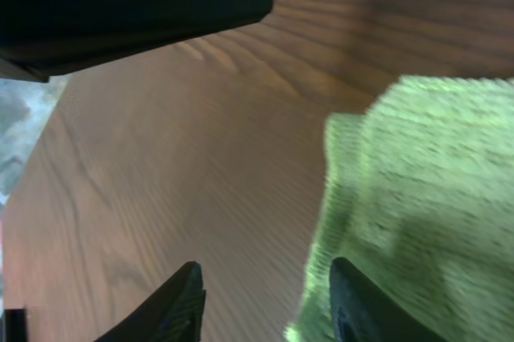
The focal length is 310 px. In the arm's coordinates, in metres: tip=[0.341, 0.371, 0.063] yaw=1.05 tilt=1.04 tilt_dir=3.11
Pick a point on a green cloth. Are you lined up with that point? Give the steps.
Green cloth: at (444, 217)
Going straight down, the gripper lands at: (305, 288)
Gap right in the picture: about 0.050 m
Gap up in the picture: about 0.018 m
Picture right, in the arm's axes = (cos(yaw), sin(yaw)) = (cos(1.05), sin(1.05)) = (0.498, 0.867)
Picture up, in the arm's axes = (-sin(yaw), cos(yaw)) = (-0.867, 0.498)
Move = gap right * picture right + gap up * picture up = 0.050 * (0.498, 0.867) + 0.018 * (-0.867, 0.498) = (0.009, 0.052) m
New position = tip + move = (0.341, 0.371) + (0.009, 0.052) = (0.350, 0.423) m
Distance to move = sqrt(0.009^2 + 0.052^2) = 0.053 m
Lined up (within 0.02 m)? 0.053 >= 0.02, so no
